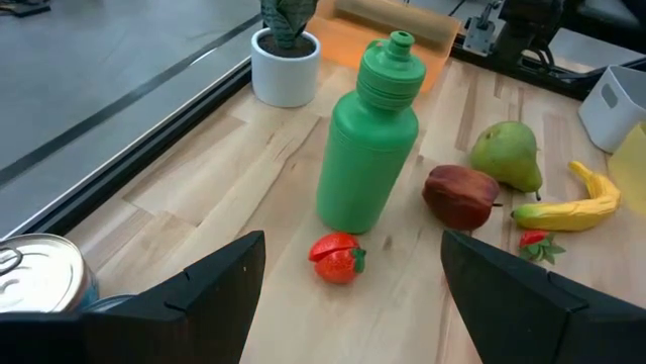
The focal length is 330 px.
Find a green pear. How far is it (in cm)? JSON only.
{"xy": [507, 155], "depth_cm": 38.9}
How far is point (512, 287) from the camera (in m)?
0.071
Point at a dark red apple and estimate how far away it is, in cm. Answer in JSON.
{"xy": [461, 197], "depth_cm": 33.5}
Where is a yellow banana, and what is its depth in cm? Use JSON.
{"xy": [571, 205], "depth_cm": 37.5}
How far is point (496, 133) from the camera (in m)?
0.404
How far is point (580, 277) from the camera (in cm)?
35.1
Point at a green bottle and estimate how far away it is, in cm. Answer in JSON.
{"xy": [368, 142], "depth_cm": 24.8}
